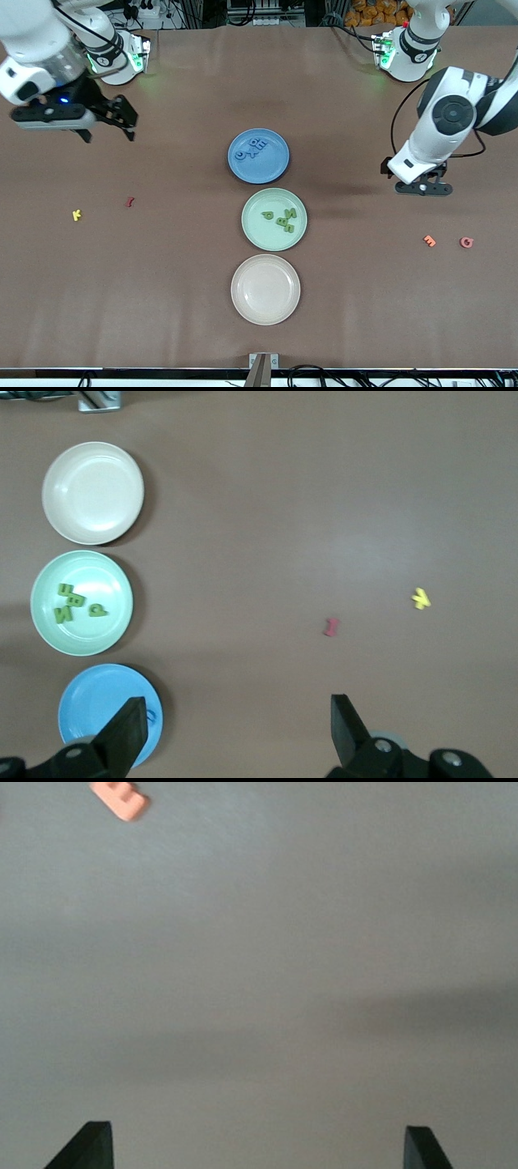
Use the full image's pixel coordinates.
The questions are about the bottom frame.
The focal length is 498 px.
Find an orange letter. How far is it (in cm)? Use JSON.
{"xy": [118, 791], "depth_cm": 30.7}
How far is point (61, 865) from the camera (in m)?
0.33
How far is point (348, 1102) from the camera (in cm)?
34.1
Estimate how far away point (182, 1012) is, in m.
0.34
